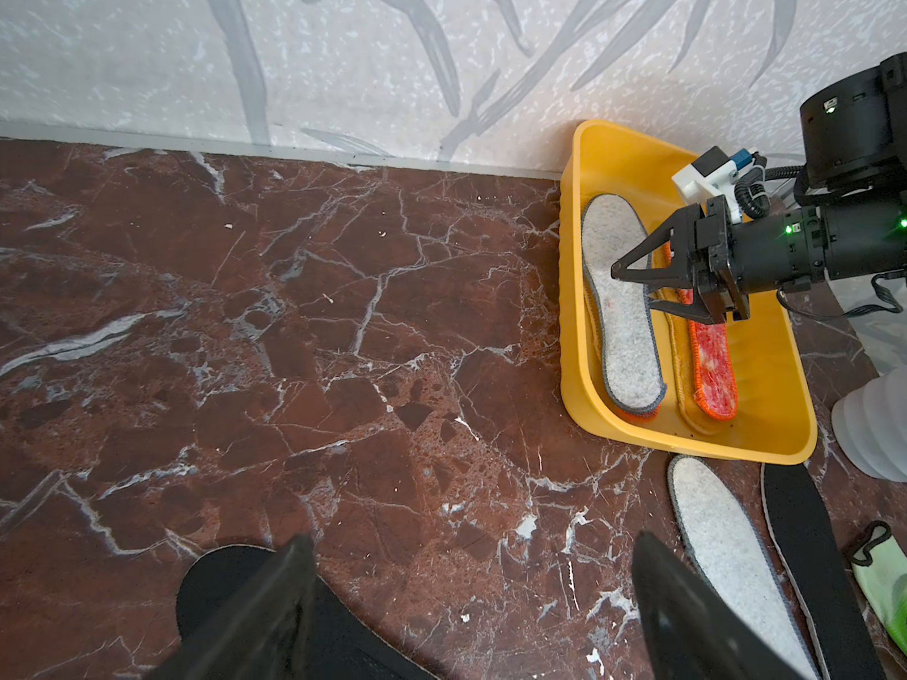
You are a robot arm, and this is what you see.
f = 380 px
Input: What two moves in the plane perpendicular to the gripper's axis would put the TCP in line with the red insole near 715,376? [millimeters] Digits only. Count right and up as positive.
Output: 258, -133
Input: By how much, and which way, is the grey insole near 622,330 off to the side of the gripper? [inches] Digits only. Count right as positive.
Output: 5.8
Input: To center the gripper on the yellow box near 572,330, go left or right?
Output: right
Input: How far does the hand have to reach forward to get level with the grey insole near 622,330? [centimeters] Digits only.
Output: 28.7
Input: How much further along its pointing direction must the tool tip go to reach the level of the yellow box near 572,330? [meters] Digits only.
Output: 0.242
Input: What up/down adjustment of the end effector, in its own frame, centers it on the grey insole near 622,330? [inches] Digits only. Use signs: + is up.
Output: -3.2
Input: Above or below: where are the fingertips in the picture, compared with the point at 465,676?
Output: above
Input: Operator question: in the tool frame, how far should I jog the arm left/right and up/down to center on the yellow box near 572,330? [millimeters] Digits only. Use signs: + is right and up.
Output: 85, -58
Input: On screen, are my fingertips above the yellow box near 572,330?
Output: no
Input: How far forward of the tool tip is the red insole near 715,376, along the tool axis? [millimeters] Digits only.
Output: 287
